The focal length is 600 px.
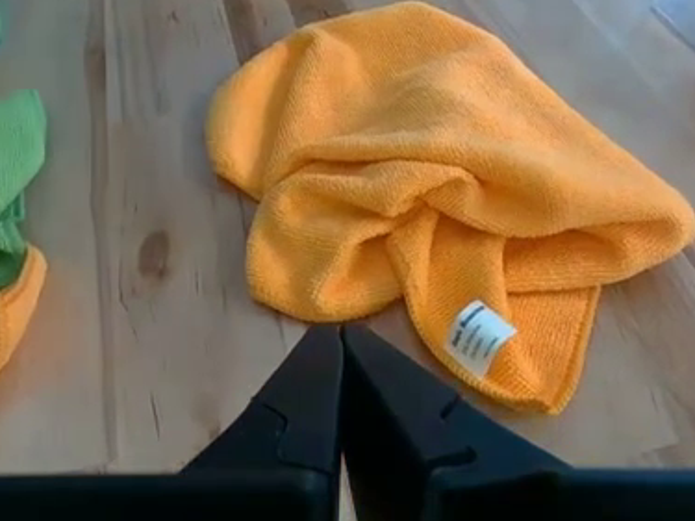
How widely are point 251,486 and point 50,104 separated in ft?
1.31

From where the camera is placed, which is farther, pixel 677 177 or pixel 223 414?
pixel 677 177

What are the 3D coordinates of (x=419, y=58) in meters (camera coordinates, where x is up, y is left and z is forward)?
(0.117, -0.041, 0.351)

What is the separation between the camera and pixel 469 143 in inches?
10.71

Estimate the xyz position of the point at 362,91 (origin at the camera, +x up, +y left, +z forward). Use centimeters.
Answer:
(9.8, -0.8, 34.8)

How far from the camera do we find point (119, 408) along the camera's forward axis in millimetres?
252

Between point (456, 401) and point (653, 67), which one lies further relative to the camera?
point (653, 67)

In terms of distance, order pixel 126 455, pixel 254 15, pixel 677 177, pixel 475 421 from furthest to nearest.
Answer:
pixel 254 15
pixel 677 177
pixel 126 455
pixel 475 421

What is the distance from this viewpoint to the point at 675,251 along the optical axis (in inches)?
10.35

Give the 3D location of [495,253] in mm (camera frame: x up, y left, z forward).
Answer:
(3, -63, 266)

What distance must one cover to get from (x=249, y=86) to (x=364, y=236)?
0.14 m

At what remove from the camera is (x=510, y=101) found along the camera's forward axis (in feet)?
1.02

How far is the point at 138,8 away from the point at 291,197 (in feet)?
0.81

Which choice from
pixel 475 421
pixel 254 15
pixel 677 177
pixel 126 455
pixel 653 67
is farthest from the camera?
pixel 254 15

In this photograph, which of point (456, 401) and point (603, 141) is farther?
point (603, 141)

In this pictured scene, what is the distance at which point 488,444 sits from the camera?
0.07m

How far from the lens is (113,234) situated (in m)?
0.31

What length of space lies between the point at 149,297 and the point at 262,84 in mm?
147

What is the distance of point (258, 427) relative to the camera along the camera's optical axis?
2.63 inches

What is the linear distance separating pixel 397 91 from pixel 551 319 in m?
0.15

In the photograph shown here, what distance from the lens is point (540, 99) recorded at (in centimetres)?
31.4

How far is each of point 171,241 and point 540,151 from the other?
0.18m

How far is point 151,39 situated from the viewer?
1.325ft
